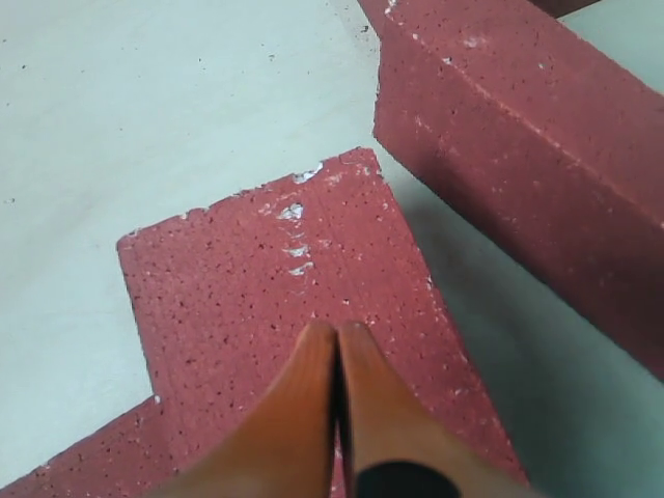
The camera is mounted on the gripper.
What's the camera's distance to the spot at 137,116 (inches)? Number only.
14.0

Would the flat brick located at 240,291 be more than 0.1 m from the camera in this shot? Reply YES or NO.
YES

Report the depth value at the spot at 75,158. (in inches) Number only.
13.7

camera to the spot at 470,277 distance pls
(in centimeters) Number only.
30.8

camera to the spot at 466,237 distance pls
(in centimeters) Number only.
31.6

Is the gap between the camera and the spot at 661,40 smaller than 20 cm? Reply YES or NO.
NO

